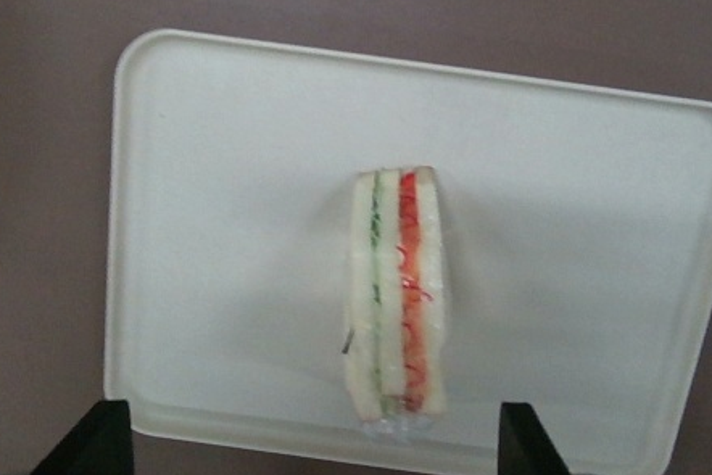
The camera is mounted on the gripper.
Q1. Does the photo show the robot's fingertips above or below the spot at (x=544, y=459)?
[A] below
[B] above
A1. [B]

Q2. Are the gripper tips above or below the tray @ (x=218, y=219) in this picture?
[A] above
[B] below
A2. [B]

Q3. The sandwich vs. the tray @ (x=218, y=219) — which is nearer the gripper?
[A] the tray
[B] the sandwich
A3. [B]

